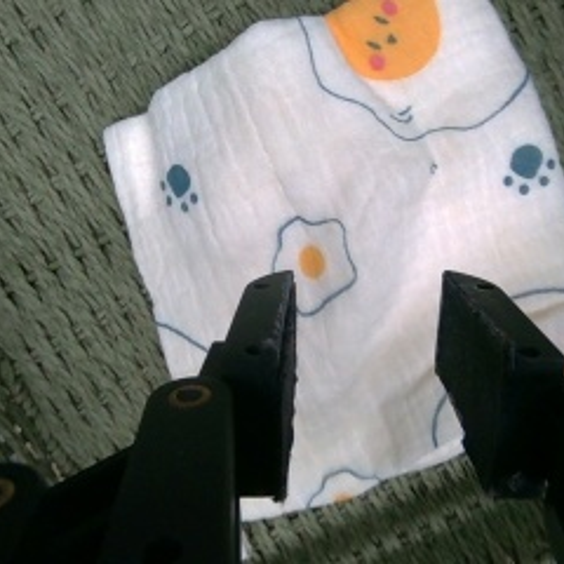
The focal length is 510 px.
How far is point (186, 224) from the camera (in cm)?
16.1
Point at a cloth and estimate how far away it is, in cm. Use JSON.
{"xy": [339, 158], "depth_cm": 15.7}
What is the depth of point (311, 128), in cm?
15.3
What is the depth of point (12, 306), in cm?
19.4
